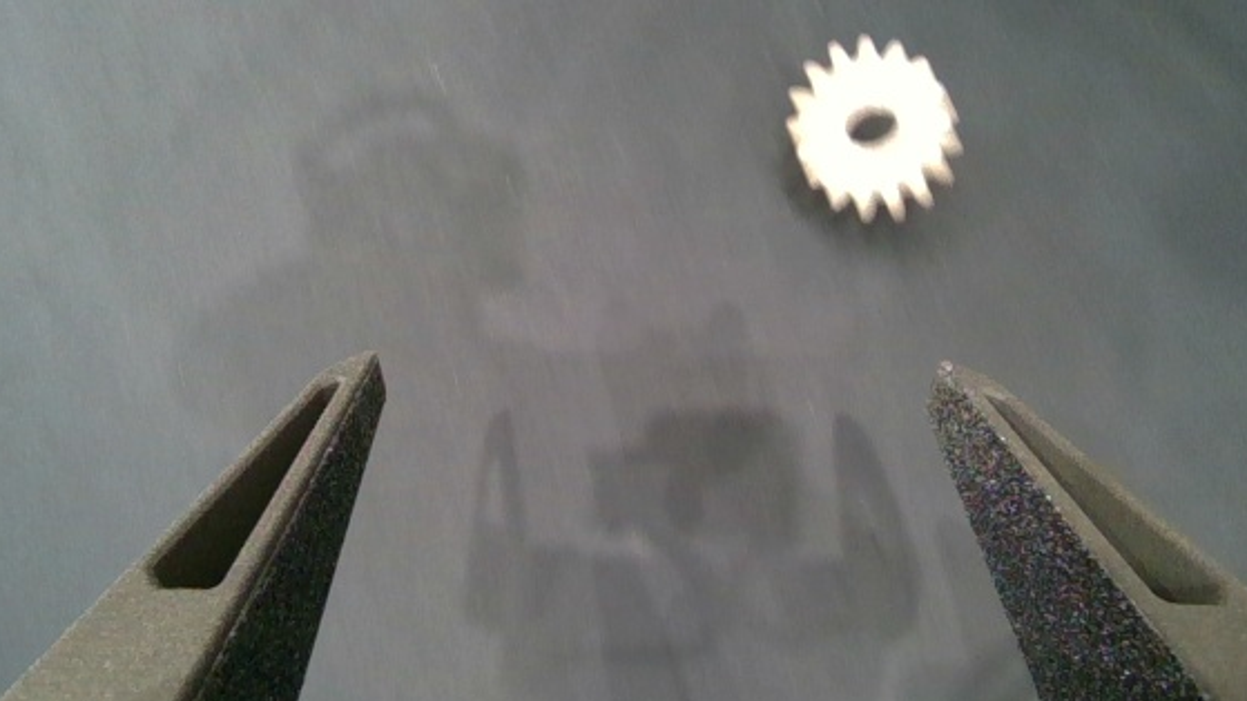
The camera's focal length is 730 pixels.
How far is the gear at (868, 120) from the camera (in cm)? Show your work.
Actual size ≈ 4.5 cm
Endpoints: (830, 43), (905, 193)
Apparent size = sqrt((905 - 830)^2 + (193 - 43)^2) = 168 px
Distance from the camera = focal length * actual size / apparent size = 730 * 4.5 / 168 = 19.6 cm
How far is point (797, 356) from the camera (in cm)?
21.0
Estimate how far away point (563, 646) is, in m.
0.21
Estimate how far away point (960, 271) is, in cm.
20.7
